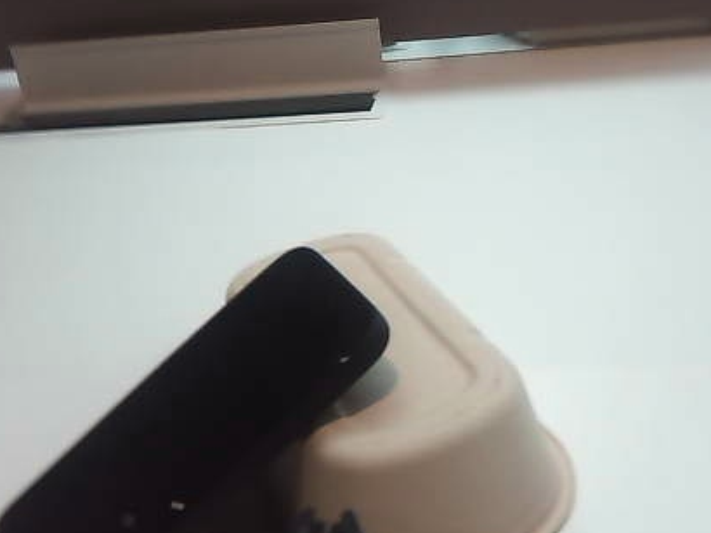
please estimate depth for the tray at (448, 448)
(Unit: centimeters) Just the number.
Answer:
25.8
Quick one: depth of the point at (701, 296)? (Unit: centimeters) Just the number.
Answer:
38.5
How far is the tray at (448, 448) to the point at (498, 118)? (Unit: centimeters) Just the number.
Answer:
41.6
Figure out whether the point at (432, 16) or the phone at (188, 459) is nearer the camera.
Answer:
phone at (188, 459)
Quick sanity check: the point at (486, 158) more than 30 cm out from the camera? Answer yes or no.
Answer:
yes
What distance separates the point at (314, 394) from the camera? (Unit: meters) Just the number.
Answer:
0.265
